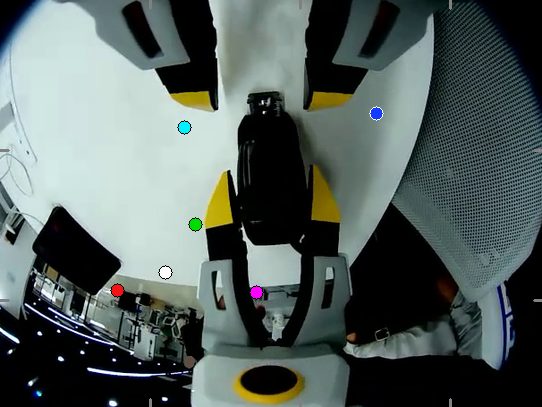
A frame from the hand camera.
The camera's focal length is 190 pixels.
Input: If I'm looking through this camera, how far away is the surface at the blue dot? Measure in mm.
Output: 140
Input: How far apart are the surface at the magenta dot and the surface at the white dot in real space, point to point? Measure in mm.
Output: 596
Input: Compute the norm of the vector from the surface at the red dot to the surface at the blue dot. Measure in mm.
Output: 5334
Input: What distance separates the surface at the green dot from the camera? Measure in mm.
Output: 243
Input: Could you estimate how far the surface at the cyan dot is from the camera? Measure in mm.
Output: 144
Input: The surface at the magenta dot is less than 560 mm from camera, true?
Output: no
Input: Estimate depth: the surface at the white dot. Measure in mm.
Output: 378
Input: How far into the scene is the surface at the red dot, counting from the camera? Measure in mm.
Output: 3128
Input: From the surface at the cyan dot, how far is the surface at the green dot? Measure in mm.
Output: 140
